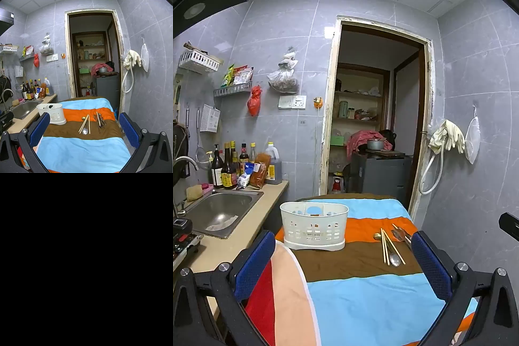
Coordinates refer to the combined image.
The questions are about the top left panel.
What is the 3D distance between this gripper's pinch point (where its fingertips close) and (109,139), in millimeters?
314

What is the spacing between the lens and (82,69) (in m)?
2.16

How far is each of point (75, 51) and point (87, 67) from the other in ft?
1.85

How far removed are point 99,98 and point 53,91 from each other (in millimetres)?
676

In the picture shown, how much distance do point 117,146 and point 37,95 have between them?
1053 mm

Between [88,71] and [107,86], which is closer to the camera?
[107,86]

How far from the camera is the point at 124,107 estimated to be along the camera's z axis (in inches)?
44.33

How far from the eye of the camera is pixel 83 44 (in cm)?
216.4

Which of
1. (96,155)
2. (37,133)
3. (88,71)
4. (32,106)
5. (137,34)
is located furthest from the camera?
(88,71)

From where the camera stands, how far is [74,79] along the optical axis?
1.18m

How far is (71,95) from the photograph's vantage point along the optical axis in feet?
3.66

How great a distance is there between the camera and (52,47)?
0.95 metres

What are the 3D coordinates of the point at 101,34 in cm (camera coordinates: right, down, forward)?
(43.1, -149.1, 195.9)

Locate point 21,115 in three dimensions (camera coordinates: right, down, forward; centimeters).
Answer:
(-80.9, 35.1, 73.0)

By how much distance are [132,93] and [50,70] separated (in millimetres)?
1167

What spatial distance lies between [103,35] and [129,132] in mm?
2461

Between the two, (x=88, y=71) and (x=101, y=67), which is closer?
(x=101, y=67)

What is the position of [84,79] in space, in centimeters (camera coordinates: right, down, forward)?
(-6.7, -19.1, 237.7)

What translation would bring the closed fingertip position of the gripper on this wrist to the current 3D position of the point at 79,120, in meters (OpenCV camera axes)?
(-0.041, 0.183, 0.386)

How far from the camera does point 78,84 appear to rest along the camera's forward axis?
2.33 meters

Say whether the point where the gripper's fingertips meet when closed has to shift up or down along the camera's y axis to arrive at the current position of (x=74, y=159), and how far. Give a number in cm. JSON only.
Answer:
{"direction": "down", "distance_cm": 24.1}

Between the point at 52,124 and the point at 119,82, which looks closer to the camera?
the point at 52,124

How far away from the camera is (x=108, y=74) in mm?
1465

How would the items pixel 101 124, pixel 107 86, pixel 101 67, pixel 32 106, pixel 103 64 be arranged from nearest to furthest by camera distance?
pixel 101 124 → pixel 32 106 → pixel 107 86 → pixel 101 67 → pixel 103 64

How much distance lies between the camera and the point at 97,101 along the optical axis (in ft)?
2.40

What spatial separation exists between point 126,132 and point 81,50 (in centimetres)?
236.9

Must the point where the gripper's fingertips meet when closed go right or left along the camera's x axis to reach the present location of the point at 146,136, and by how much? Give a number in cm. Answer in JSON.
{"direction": "right", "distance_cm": 6.5}
